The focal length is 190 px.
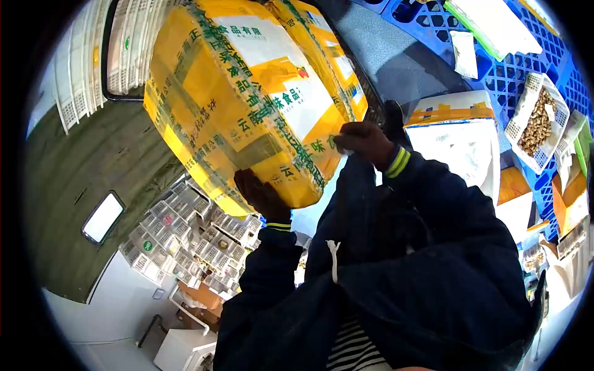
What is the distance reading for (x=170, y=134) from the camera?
44.5 centimetres

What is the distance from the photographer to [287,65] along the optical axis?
1.256 ft

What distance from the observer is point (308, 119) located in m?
0.406

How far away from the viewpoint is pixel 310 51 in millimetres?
461

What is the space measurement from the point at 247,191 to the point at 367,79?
715mm

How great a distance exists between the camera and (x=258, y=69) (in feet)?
1.009

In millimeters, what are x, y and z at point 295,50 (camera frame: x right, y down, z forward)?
(-43, -374, 429)

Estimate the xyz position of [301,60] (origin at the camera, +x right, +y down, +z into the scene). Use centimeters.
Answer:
(-2.5, -34.5, 44.2)

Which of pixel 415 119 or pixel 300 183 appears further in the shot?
pixel 415 119

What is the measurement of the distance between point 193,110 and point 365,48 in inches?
33.85

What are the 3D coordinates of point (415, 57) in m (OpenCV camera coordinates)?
(0.524, -0.641, 0.688)

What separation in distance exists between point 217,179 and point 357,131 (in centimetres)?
39.9

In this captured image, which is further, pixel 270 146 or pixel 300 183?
pixel 300 183

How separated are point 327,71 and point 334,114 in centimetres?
13.8

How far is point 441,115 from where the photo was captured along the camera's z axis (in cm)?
59.3

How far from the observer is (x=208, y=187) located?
0.554 m

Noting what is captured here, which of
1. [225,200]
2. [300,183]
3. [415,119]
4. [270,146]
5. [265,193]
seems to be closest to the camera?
[270,146]

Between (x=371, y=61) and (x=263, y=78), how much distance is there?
768 millimetres

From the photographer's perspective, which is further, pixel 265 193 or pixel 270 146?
pixel 265 193

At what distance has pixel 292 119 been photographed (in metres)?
0.359

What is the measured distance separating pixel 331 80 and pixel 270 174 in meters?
0.349

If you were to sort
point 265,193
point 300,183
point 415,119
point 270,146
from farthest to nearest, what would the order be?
1. point 415,119
2. point 265,193
3. point 300,183
4. point 270,146

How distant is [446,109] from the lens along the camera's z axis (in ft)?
1.956
